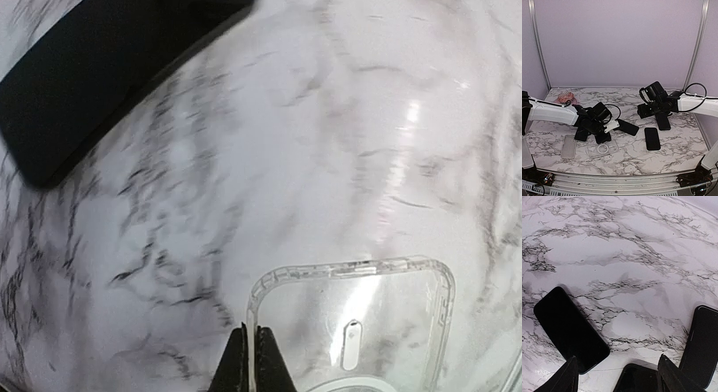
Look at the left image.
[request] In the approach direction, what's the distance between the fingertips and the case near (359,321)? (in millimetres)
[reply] Estimated 23 millimetres.
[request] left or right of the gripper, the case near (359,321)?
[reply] Hmm, right.
